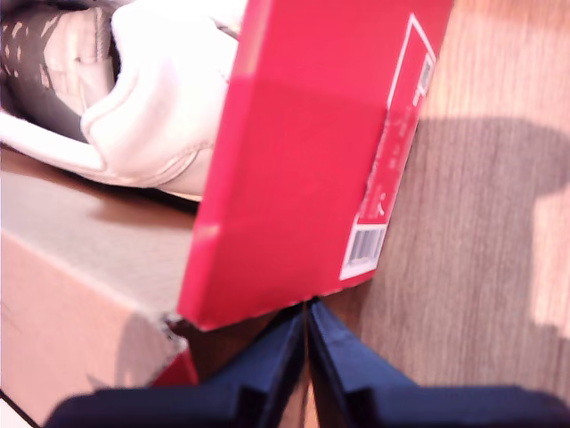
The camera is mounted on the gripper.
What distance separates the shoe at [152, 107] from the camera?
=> 12 cm.
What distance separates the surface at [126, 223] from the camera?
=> 14 cm.
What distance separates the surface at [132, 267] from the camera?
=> 11 cm.
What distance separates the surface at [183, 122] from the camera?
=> 13 cm.
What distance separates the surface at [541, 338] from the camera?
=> 15 cm.
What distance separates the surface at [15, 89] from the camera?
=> 22 cm.
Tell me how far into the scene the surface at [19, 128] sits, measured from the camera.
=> 16 cm.
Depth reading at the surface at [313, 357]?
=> 11 cm.
